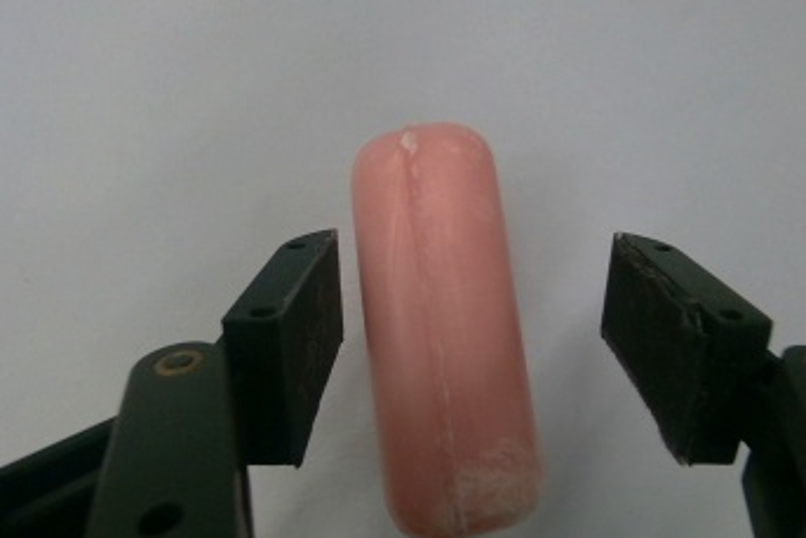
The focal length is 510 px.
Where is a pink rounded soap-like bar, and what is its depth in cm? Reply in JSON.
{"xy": [442, 332], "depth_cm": 9.2}
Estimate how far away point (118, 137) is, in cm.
15.3
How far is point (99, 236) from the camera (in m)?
0.148
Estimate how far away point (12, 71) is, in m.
0.155
